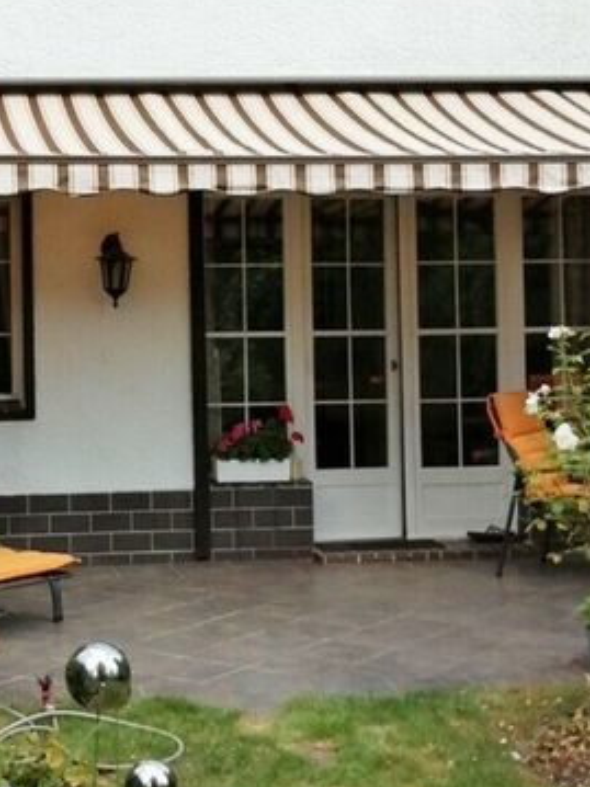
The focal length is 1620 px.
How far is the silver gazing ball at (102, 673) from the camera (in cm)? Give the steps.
Edges: (98, 641), (98, 712)
Physical size: about 31.0 cm
Size in pixels = 712 - 641 = 71 px
Depth = focal length * physical size / size in pixels = 1620 * 31.0 / 71 = 707.3 cm
